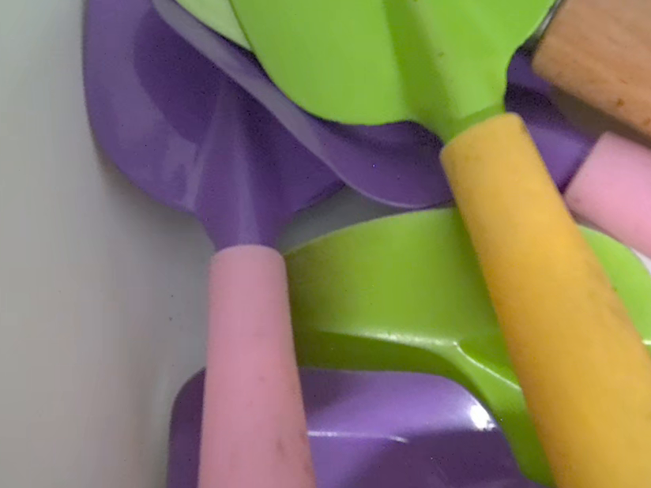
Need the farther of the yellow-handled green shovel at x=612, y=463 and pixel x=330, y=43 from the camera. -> pixel x=330, y=43
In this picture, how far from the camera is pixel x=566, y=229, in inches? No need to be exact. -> 3
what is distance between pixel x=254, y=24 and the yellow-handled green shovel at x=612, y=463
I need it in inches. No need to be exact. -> 4
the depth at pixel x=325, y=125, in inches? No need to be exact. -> 4
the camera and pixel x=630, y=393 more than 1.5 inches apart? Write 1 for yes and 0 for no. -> 1
